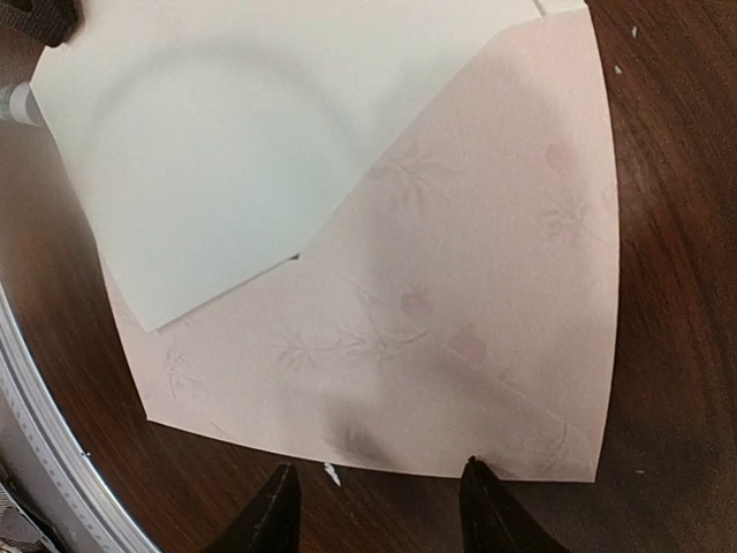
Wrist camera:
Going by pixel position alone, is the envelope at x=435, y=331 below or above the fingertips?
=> Above.
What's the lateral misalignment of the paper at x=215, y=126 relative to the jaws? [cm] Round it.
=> 4 cm left.
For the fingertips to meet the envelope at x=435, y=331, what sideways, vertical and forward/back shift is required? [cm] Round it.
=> 1 cm right, 4 cm up and 1 cm forward.
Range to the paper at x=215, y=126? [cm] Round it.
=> ~9 cm.
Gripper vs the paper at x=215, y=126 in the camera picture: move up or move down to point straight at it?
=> Up.
